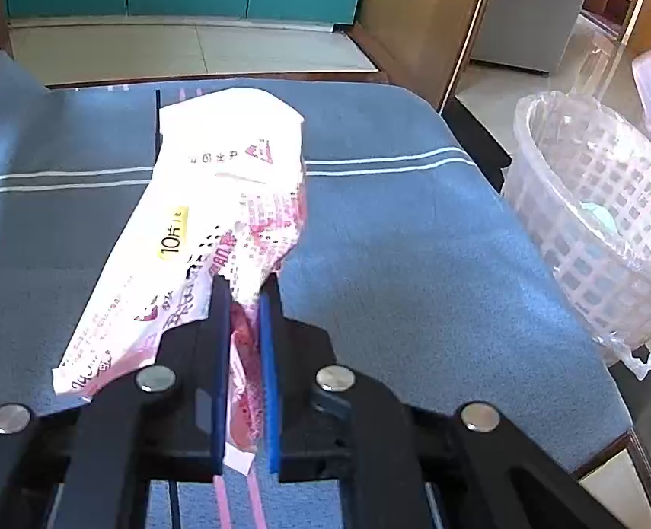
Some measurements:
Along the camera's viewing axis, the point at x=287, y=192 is 12.7 centimeters out.
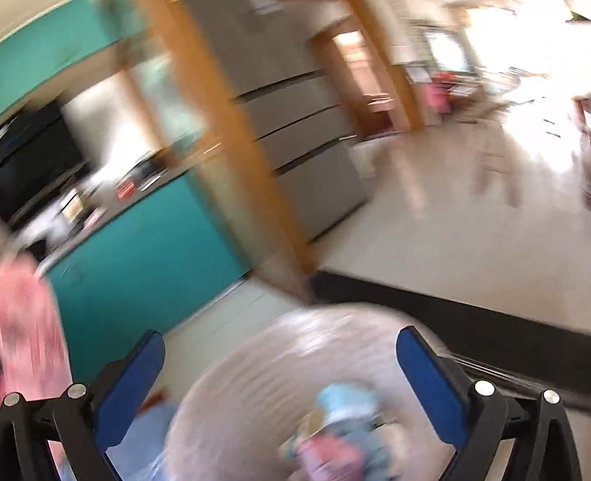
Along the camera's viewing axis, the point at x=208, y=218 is 153.4 centimeters out.
